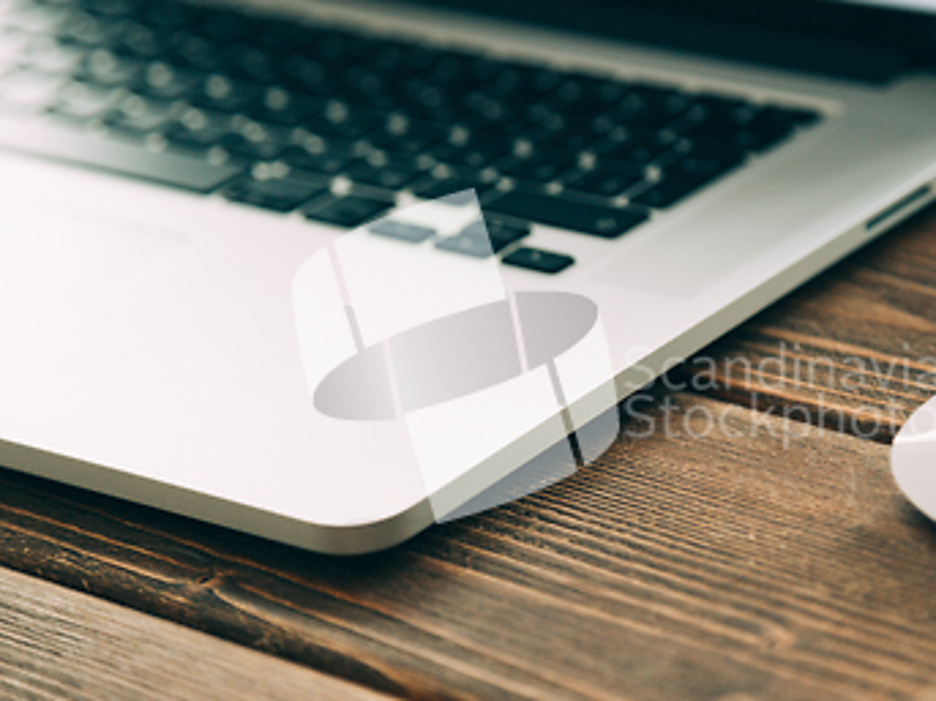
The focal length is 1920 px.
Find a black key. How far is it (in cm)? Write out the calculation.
Position in the image: (568, 214)
Endpoints: (495, 203), (642, 222)
Size in pixels = √((642 − 495)² + (222 − 203)²) = 148 px
True size ≈ 3.4 cm
Depth = focal length × true size ÷ size in pixels = 1920 × 3.4 ÷ 148 = 44.1 cm
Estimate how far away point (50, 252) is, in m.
0.444
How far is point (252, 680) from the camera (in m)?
0.337
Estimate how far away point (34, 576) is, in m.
0.364
